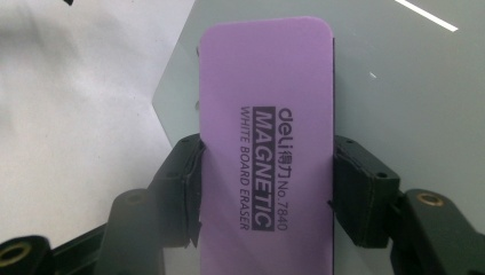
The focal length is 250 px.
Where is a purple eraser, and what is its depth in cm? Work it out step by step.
Position in the image: (267, 59)
Opposite edges: (206, 146), (332, 146)
Span in the image = 332 - 206 = 126 px
True span ≈ 4.1 cm
Distance = focal length · true span / span in the image = 250 · 4.1 / 126 = 8.1 cm
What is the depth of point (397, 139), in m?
0.10
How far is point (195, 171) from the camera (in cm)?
7.4
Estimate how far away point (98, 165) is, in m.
0.18
